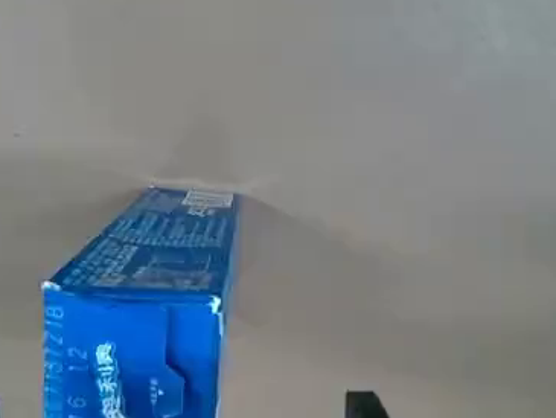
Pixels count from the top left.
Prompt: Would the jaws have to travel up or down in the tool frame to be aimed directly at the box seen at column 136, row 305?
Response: up

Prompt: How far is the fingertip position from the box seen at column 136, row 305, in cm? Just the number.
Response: 2.8

